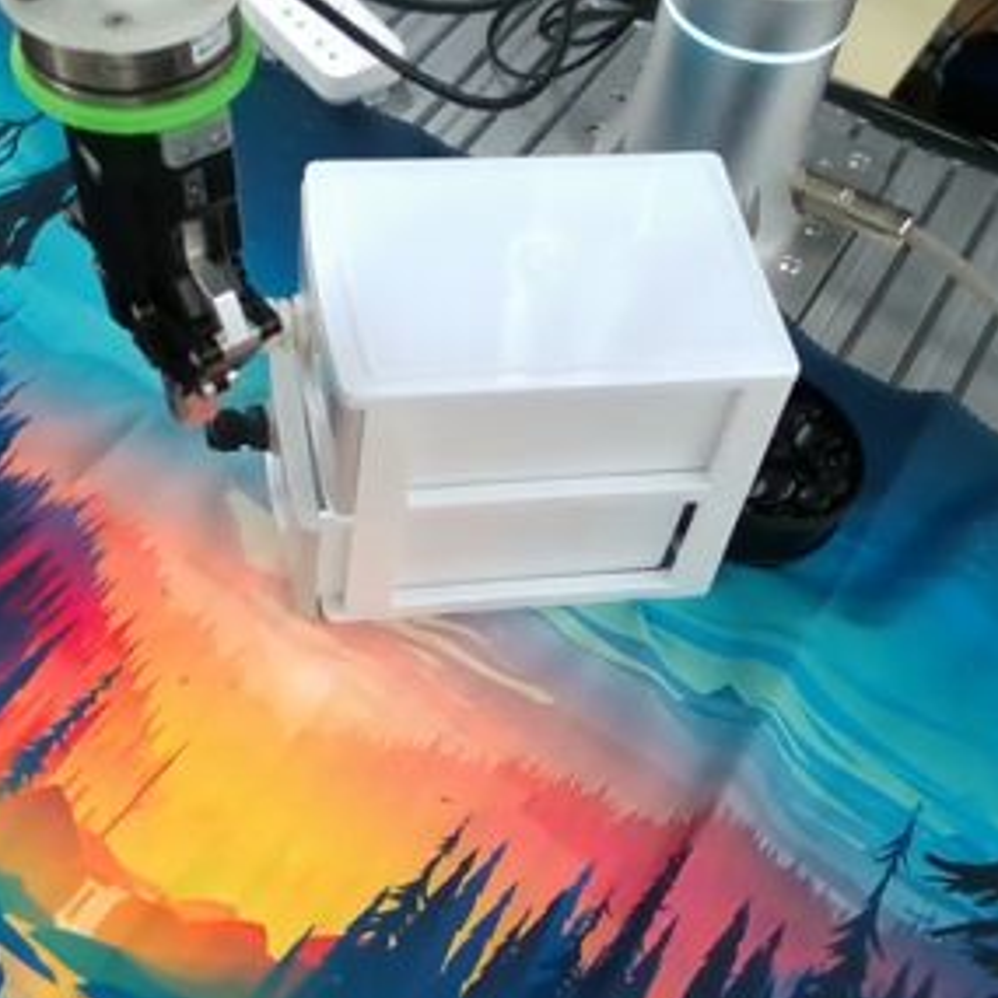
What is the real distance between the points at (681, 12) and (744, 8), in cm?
5.1
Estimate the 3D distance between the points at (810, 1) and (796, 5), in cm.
0.9
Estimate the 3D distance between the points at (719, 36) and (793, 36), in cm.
4.6
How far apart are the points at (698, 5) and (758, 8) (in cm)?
4.1
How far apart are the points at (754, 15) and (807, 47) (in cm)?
4.5
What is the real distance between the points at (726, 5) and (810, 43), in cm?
6.2
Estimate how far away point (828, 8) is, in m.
0.995
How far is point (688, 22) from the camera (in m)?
1.025
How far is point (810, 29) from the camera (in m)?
1.004
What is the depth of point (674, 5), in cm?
103.5
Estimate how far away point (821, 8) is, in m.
0.992
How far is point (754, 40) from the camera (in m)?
1.007
